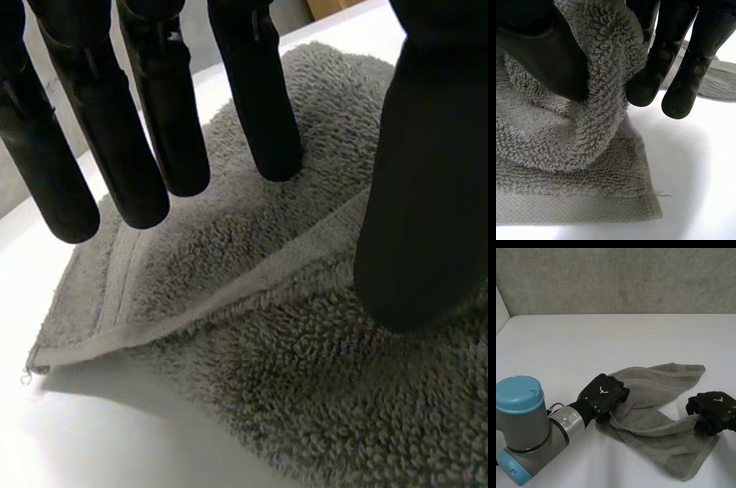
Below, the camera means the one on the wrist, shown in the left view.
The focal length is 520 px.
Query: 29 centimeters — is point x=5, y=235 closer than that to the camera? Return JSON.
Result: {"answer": false}
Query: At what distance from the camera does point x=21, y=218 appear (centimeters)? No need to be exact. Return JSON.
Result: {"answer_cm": 63}
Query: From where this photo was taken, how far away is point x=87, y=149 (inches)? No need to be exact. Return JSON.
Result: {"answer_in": 32}
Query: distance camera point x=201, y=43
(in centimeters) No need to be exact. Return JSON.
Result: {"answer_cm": 104}
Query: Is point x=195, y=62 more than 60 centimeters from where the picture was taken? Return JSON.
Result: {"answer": true}
